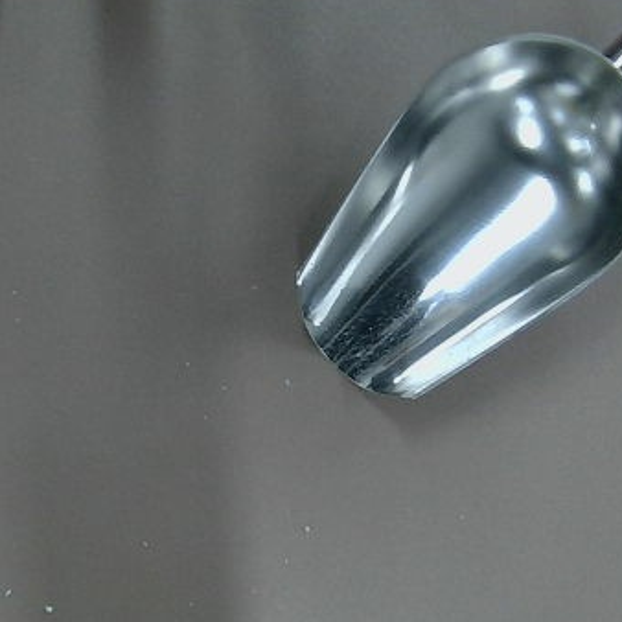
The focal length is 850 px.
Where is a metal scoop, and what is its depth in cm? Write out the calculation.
Pixel: (510, 186)
Opposite edges: (421, 92), (620, 253)
Apparent size = sqrt((620 - 421)^2 + (253 - 92)^2) = 256 px
Physical size: about 9.6 cm
Depth = focal length * physical size / apparent size = 850 * 9.6 / 256 = 31.9 cm
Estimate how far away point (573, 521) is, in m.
0.35
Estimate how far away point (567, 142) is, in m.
0.32
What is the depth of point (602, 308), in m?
0.35
